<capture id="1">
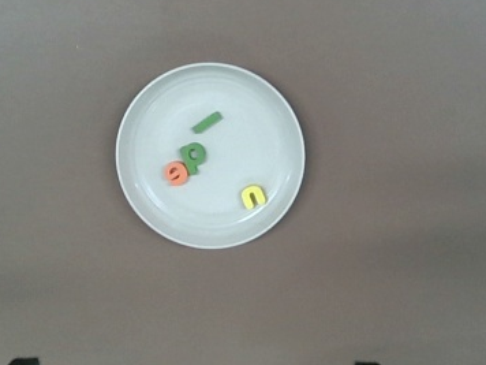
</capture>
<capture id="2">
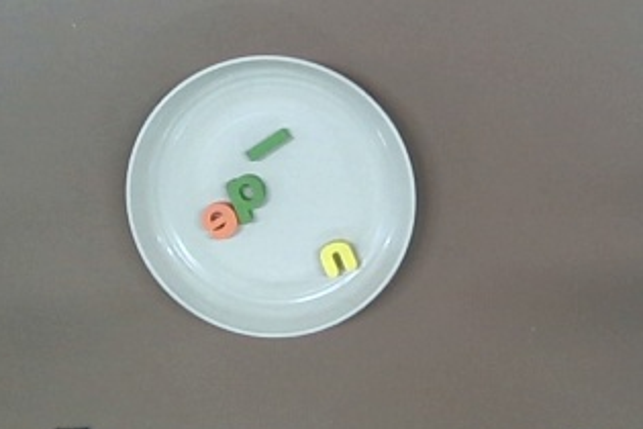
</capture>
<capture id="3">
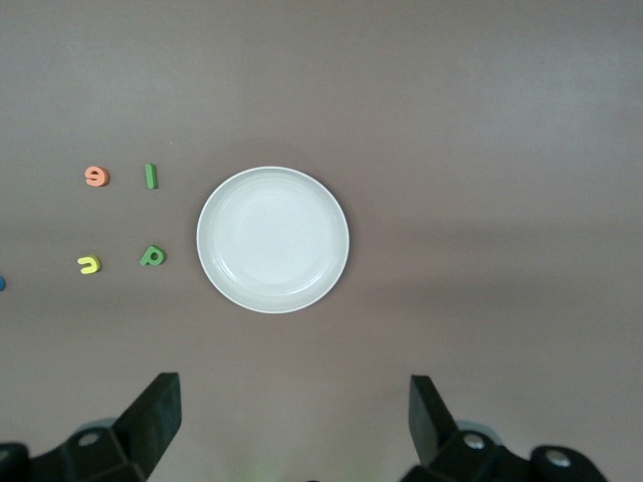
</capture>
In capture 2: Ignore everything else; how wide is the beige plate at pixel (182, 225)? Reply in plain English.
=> Looks like 0.199 m.
